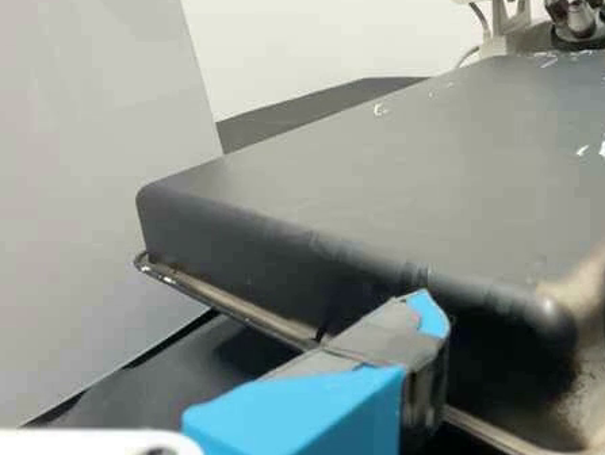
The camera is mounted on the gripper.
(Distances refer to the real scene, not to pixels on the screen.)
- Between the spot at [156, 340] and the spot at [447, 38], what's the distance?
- About 97.2 cm.
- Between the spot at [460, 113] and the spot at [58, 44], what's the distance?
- About 23.3 cm.
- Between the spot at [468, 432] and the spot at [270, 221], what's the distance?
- About 12.1 cm.
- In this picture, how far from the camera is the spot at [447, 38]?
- About 118.9 cm.
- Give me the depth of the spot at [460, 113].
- About 36.5 cm.
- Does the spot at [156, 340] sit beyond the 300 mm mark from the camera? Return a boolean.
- True
